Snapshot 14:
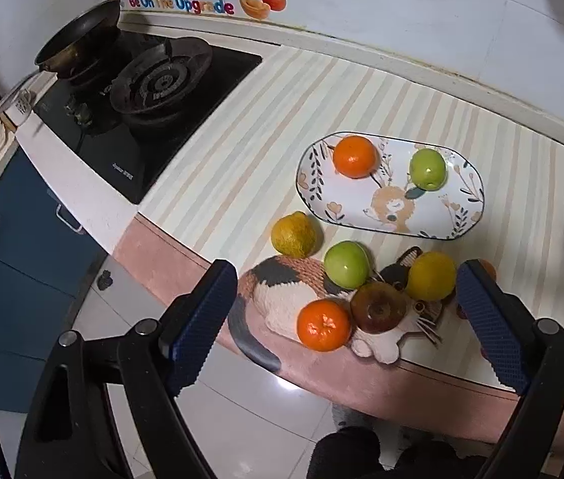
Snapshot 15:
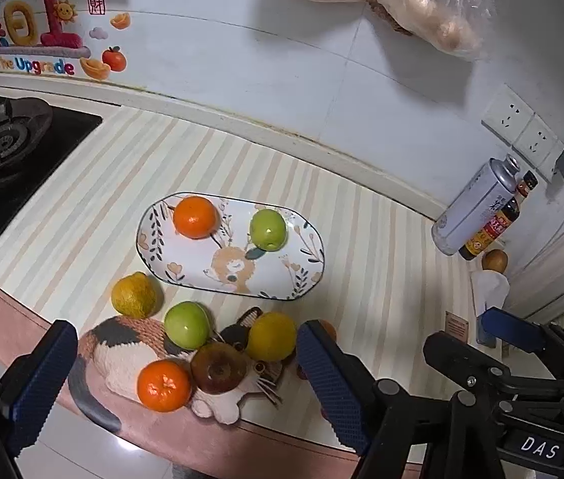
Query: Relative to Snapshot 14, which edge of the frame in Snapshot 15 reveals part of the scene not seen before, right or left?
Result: Right
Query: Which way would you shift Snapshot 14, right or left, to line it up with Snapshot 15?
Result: Left
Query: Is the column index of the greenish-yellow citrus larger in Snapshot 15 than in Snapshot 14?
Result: No
